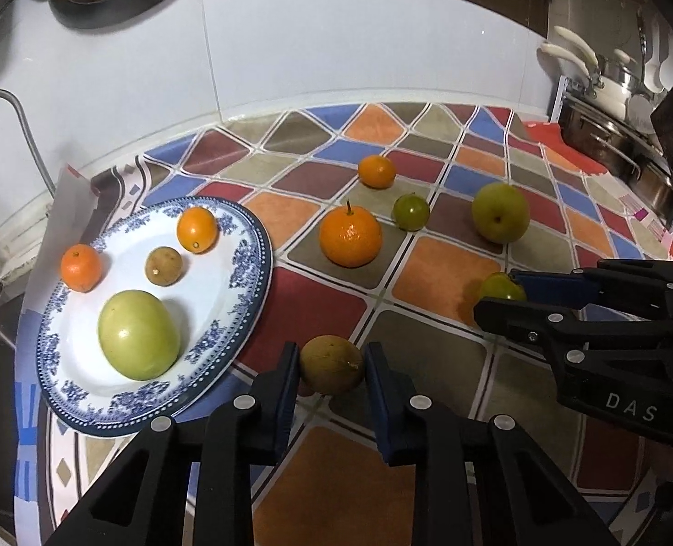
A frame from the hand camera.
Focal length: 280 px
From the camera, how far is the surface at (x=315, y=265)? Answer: Roughly 189 millimeters
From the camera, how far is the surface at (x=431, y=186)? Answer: Roughly 261 millimeters
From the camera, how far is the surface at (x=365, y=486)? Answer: Roughly 98 millimeters
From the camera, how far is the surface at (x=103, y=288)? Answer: Roughly 174 millimeters
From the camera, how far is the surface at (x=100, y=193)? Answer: Roughly 273 millimeters
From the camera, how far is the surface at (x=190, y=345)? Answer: Roughly 140 millimeters
